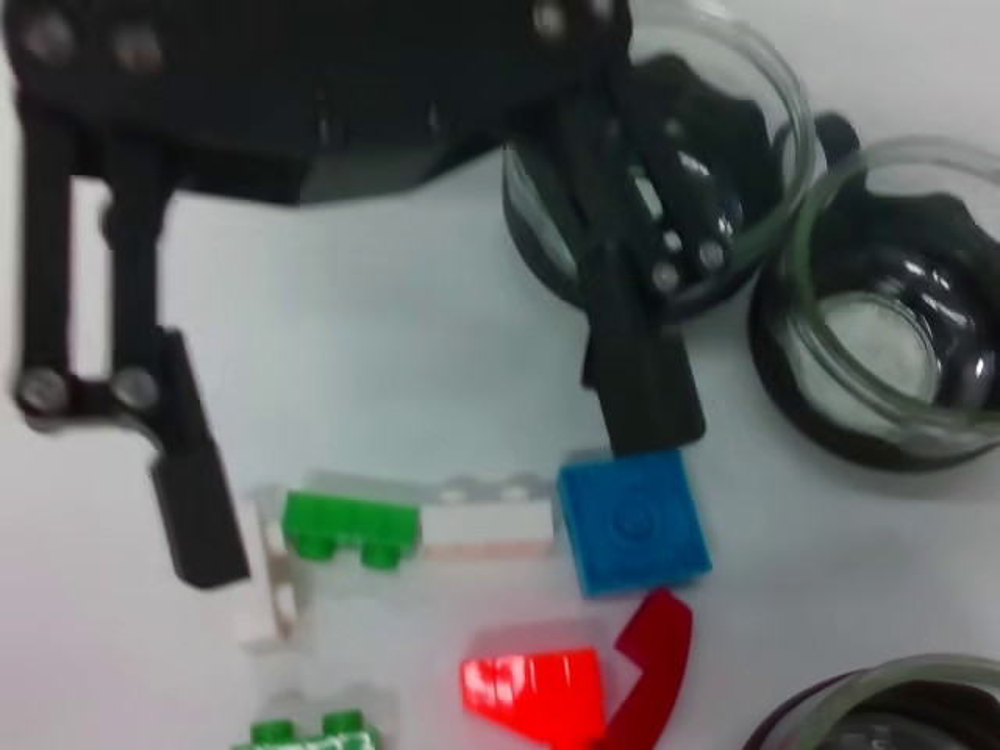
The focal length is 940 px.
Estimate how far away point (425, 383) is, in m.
0.255
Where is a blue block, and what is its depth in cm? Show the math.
Pixel: (630, 511)
Edges: (571, 535), (696, 509)
Apparent span = √((696 − 571)² + (535 − 509)²) = 128 px
Physical span ≈ 3.3 cm
Depth = focal length × physical span ÷ apparent span = 940 × 3.3 ÷ 128 = 24.2 cm
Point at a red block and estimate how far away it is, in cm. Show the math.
Pixel: (547, 696)
Edges: (468, 708), (602, 697)
Apparent span = √((602 − 468)² + (708 − 697)²) = 134 px
Physical span ≈ 3.1 cm
Depth = focal length × physical span ÷ apparent span = 940 × 3.1 ÷ 134 = 21.7 cm
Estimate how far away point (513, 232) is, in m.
0.267
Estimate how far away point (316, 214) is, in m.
0.271
